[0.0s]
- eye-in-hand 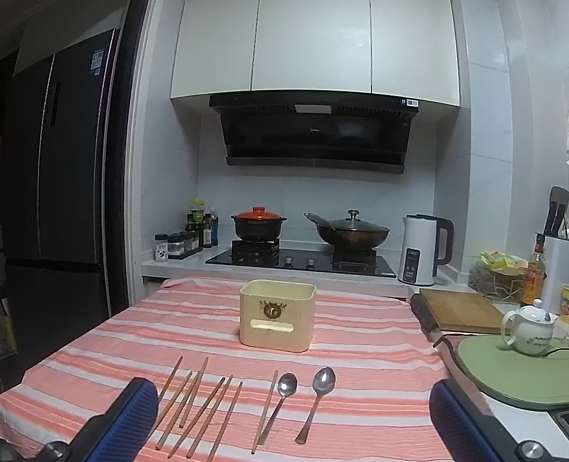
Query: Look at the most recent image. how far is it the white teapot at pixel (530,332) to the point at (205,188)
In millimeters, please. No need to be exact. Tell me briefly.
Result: About 1648 millimetres, straight-line.
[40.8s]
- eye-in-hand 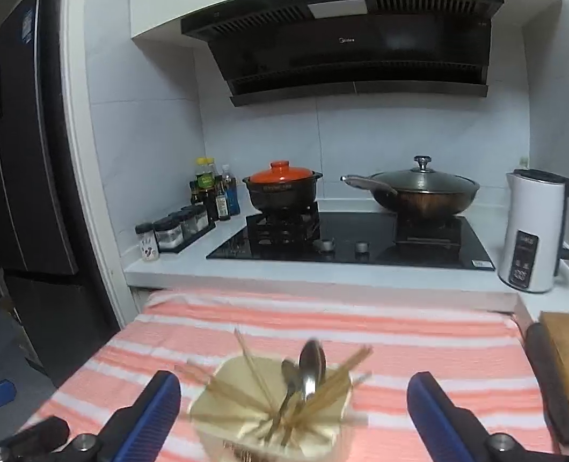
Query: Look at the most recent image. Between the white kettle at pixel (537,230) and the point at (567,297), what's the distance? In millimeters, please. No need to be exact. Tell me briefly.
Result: About 173 millimetres, straight-line.
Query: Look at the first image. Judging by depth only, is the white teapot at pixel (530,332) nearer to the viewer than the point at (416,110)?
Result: yes
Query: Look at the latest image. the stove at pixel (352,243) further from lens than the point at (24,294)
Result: no
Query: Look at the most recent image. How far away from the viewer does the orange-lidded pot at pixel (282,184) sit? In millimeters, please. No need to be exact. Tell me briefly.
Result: Estimated at 932 millimetres.
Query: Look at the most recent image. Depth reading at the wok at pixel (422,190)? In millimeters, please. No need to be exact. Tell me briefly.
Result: It's 745 millimetres away.
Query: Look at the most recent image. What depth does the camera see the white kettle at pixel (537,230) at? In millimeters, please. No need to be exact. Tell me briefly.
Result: That's 512 millimetres.
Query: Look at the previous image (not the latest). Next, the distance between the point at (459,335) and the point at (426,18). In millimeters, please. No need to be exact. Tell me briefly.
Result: It comes to 1343 millimetres.
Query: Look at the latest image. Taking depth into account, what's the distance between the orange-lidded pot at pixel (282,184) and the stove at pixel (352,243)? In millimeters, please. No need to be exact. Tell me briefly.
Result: That's roughly 255 millimetres.
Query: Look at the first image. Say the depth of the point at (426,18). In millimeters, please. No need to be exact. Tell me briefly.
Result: I'd estimate 1168 millimetres.
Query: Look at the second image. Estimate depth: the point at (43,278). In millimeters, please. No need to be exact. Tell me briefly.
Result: The depth is 1030 millimetres.
